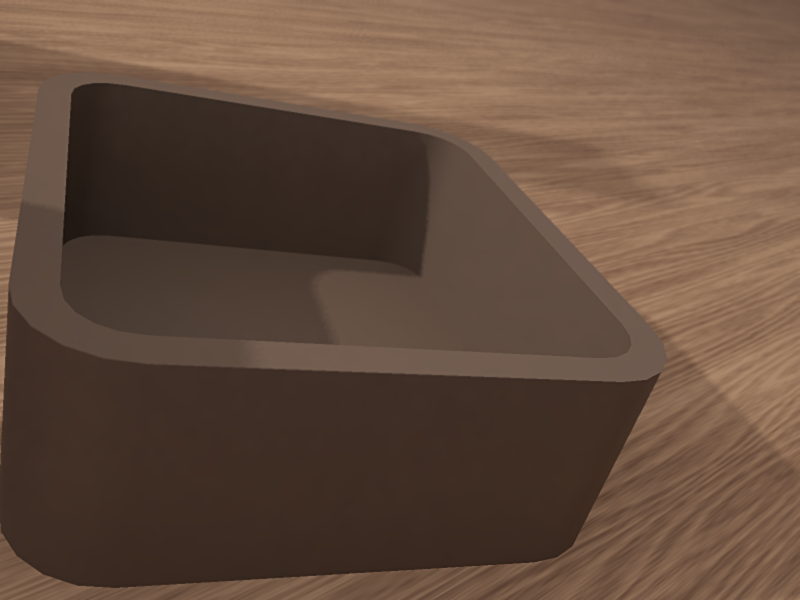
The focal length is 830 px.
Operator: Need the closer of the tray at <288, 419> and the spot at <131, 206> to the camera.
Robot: Comparing the tray at <288, 419> with the spot at <131, 206>, the nearer to the camera is the tray at <288, 419>.
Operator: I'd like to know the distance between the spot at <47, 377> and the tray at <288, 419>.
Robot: Taking depth into account, the spot at <47, 377> and the tray at <288, 419> are 3.6 cm apart.
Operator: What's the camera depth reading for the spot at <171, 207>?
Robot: Judging by eye, the spot at <171, 207> is 23.5 cm from the camera.
